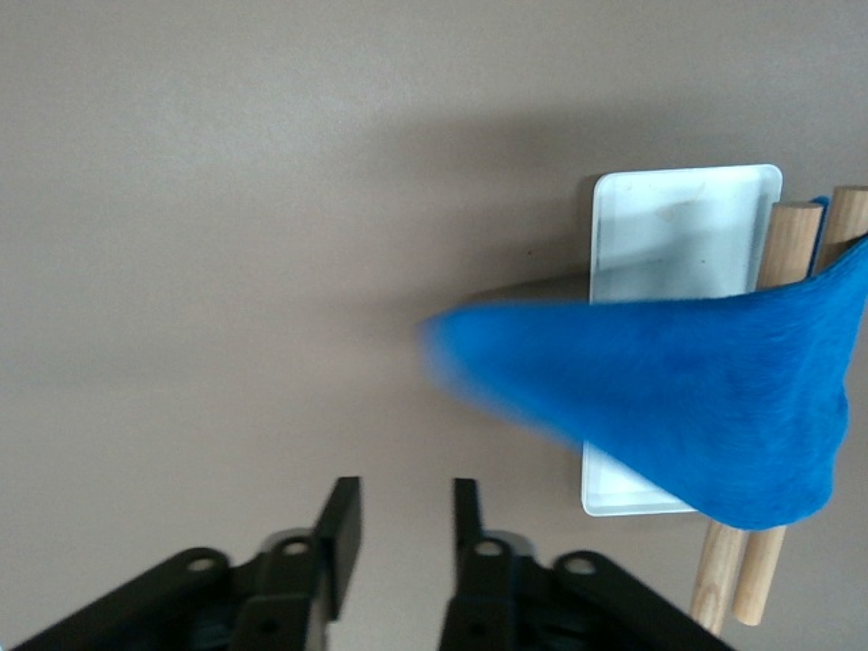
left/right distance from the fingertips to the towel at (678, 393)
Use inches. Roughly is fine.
right 5 in
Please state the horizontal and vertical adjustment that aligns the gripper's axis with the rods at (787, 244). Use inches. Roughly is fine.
right 5 in; up 4 in
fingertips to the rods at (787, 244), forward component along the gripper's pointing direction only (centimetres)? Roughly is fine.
3 cm
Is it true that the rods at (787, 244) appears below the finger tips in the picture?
no
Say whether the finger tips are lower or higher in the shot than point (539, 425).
lower
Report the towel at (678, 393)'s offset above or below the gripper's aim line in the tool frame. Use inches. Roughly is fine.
up 1 in
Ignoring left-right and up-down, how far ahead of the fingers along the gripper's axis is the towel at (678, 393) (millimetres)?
68 mm
